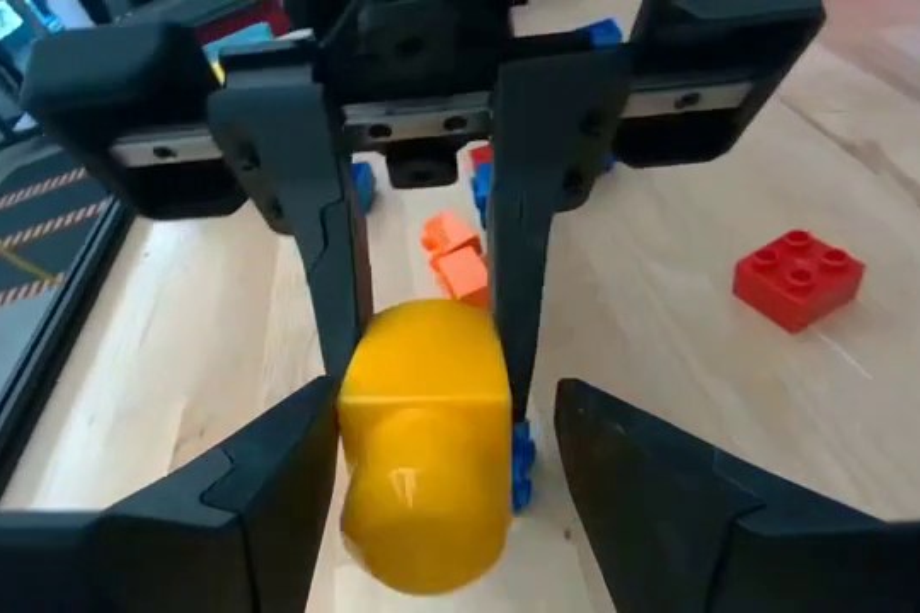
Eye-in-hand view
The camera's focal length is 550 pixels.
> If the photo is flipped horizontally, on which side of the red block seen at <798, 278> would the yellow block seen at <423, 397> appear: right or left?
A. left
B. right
B
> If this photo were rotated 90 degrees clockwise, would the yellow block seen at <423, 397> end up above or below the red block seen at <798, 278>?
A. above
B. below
A
